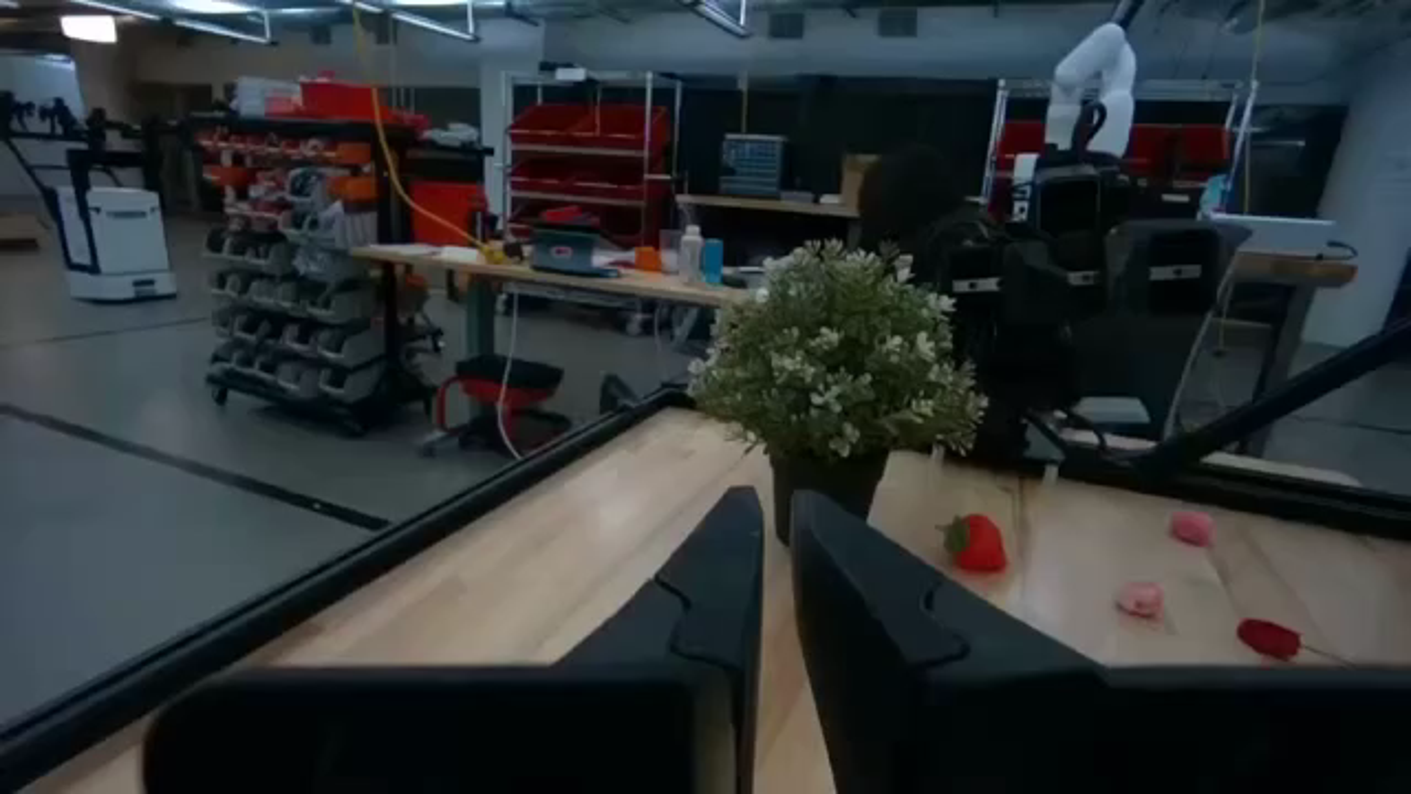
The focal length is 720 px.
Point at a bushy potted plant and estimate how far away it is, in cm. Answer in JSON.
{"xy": [830, 376], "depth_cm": 48.3}
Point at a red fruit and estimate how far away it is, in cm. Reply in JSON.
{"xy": [973, 532], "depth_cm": 52.7}
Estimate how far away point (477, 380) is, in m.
3.120
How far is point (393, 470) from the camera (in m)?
2.818
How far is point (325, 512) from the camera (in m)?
2.458
